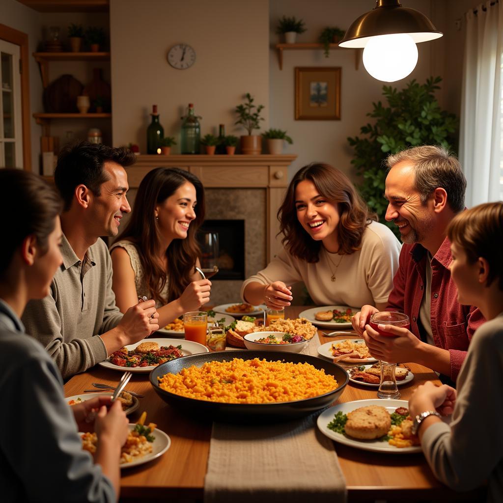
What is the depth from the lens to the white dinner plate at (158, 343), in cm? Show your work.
Edges: (99, 364), (208, 349)
True size across the line of sight ≈ 37.8 cm
Size in pixels = √((208 − 99)² + (364 − 349)²) = 110 px
Focal length ≈ 580 px
Depth = focal length × true size ÷ size in pixels = 580 × 37.8 ÷ 110 = 199.3 cm
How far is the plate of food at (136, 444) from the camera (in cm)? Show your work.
Edges: (91, 454), (162, 431)
True size across the line of sight ≈ 16.2 cm
Size in pixels = √((162 − 91)² + (454 − 431)²) = 75 px
Depth = focal length × true size ÷ size in pixels = 580 × 16.2 ÷ 75 = 125.3 cm
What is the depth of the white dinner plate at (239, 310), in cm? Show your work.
Edges: (212, 309), (265, 309)
True size across the line of sight ≈ 24.8 cm
Size in pixels = 265 − 212 = 53 px
Depth = focal length × true size ÷ size in pixels = 580 × 24.8 ÷ 53 = 271.4 cm
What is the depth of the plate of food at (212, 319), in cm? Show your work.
Edges: (157, 333), (233, 317)
True size across the line of sight ≈ 32.4 cm
Size in pixels = √((233 − 157)² + (333 − 317)²) = 78 px
Depth = focal length × true size ÷ size in pixels = 580 × 32.4 ÷ 78 = 240.9 cm
